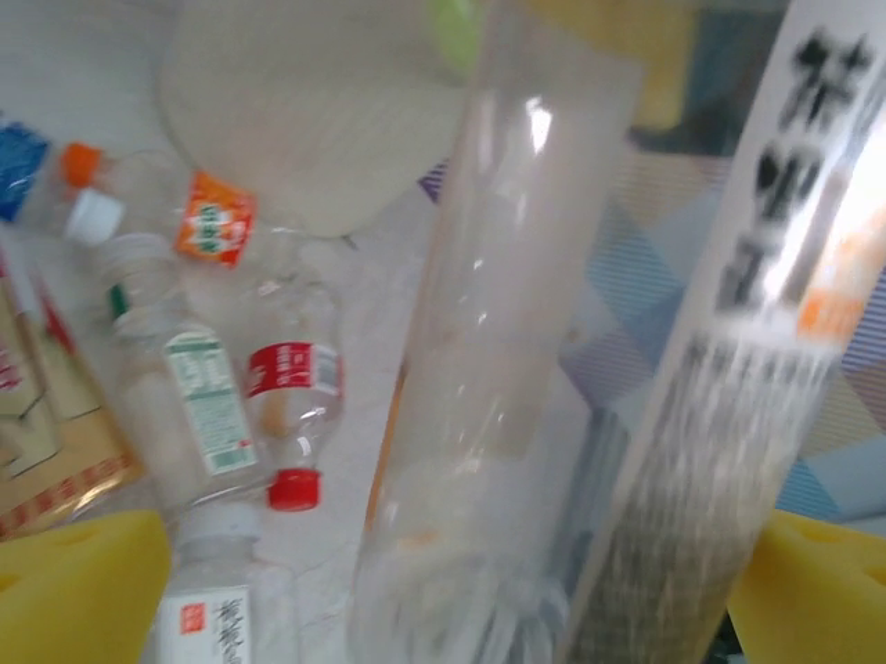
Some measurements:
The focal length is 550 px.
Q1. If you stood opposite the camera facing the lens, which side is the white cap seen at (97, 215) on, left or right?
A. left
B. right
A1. B

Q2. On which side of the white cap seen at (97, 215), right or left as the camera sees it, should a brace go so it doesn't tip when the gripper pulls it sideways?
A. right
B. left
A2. A

